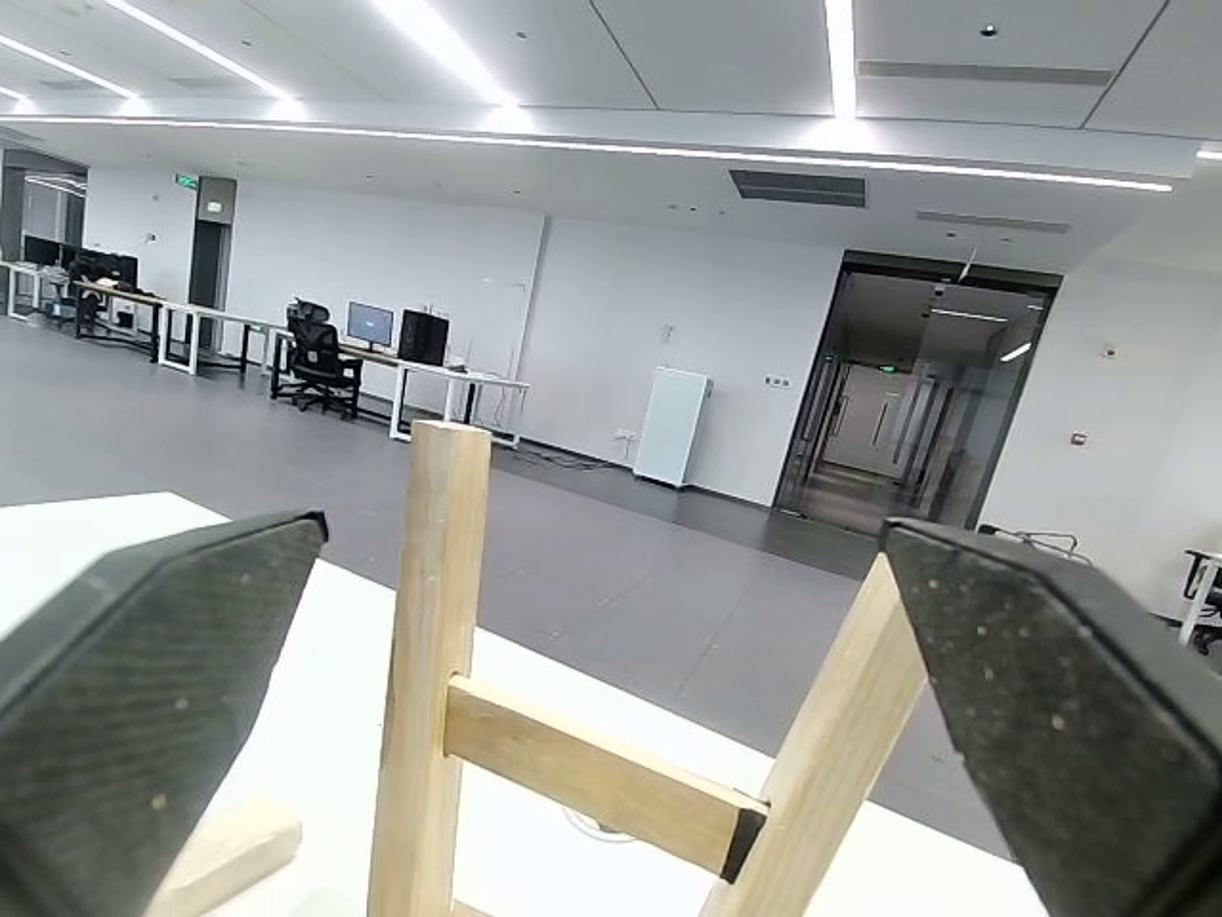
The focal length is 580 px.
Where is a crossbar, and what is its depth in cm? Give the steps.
Position in the image: (594, 763)
Edge pixels: (445, 708), (750, 844)
Apparent span = √((750 − 445)² + (844 − 708)²) = 334 px
True span ≈ 10.5 cm
Distance = focal length × true span / apparent span = 580 × 10.5 / 334 = 18.2 cm
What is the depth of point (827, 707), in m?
0.158
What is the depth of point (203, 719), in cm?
6.6
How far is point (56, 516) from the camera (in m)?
0.582
